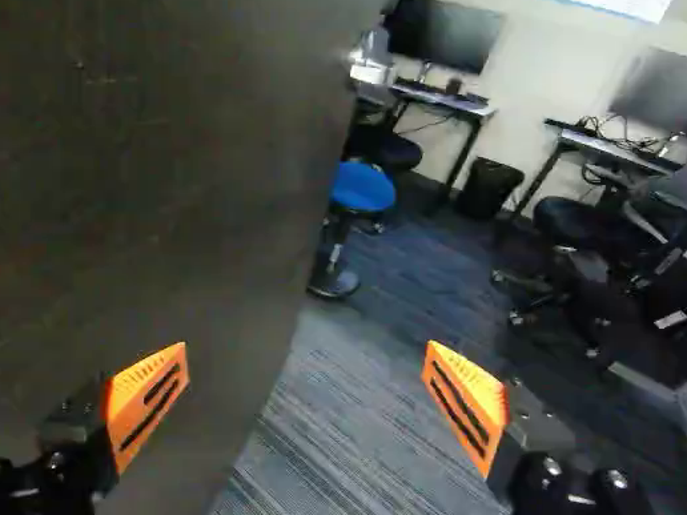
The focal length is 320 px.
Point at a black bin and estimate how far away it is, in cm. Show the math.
Position in the image: (489, 190)
Opposite edges: (466, 182), (507, 200)
Size in the image = sqrt((507 - 466)^2 + (200 - 182)^2) = 45 px
True size ≈ 32.8 cm
Distance = focal length * true size / size in the image = 320 * 32.8 / 45 = 233.2 cm
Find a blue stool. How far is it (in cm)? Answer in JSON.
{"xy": [362, 188], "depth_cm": 125.8}
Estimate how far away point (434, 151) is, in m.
2.73
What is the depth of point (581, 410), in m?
1.29
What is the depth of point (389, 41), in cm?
246.1
